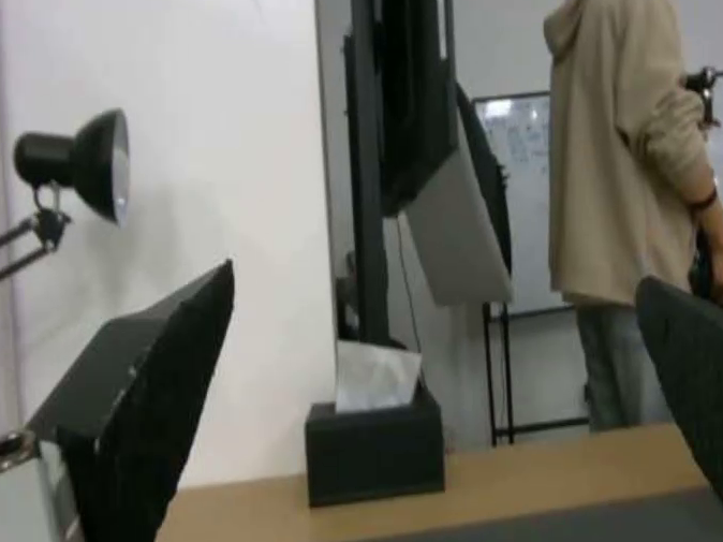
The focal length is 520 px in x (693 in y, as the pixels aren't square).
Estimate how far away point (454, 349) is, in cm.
316.8
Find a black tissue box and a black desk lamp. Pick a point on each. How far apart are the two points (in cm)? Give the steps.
Black tissue box: at (367, 455), depth ≈ 74.7 cm
Black desk lamp: at (88, 162), depth ≈ 69.7 cm
Offset in the image plane ≈ 48.6 cm
Depth offset = 74.7 − 69.7 = 5.0 cm
Straight-line distance = √(offset in the image plane² + depth offset²) = √(48.6² + 5.0²) = 48.9 cm
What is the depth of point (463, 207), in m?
1.936
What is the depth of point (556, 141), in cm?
155.6
